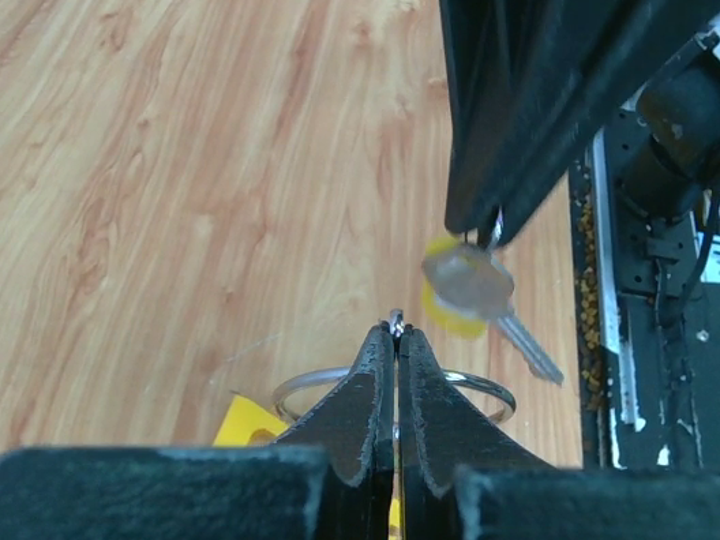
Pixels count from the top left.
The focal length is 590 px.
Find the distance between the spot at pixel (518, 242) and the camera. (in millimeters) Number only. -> 477
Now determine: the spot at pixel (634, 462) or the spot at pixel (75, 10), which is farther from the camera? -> spot at pixel (75, 10)
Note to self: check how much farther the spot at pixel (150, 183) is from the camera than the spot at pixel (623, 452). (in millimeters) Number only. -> 82
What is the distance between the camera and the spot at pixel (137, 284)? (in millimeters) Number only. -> 437
